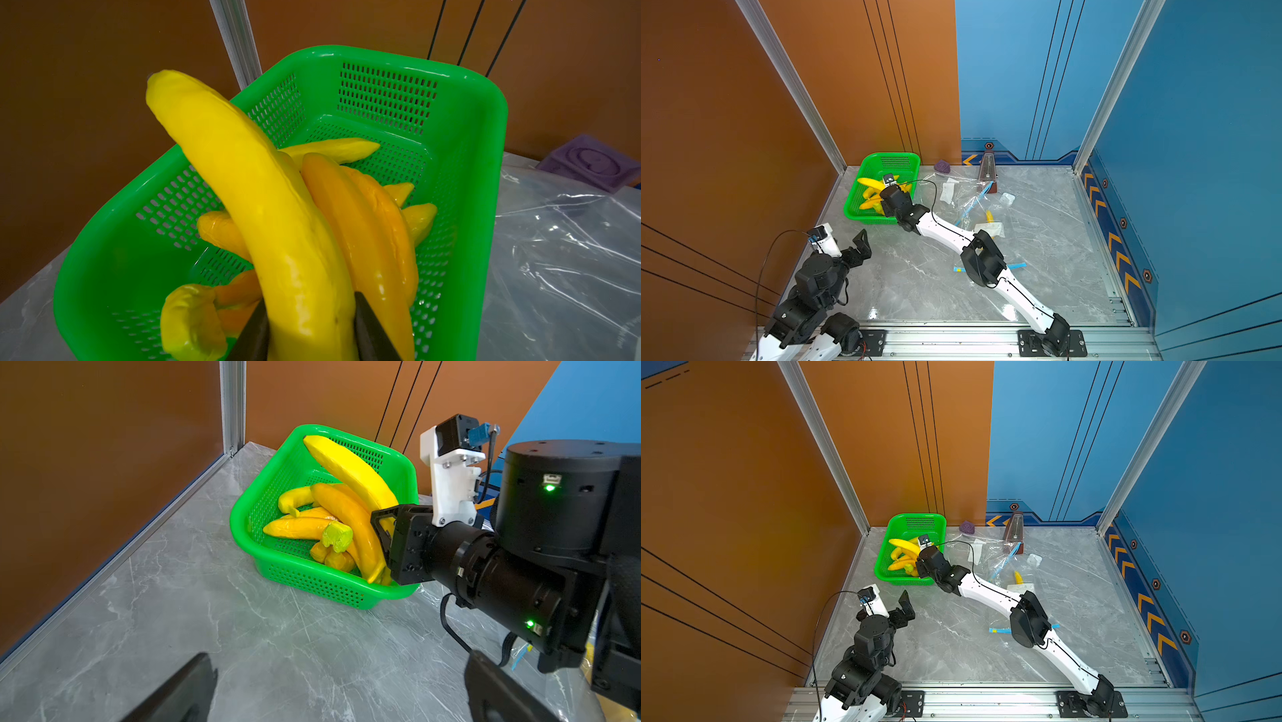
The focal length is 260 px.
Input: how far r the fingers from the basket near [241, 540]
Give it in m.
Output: about 0.237 m
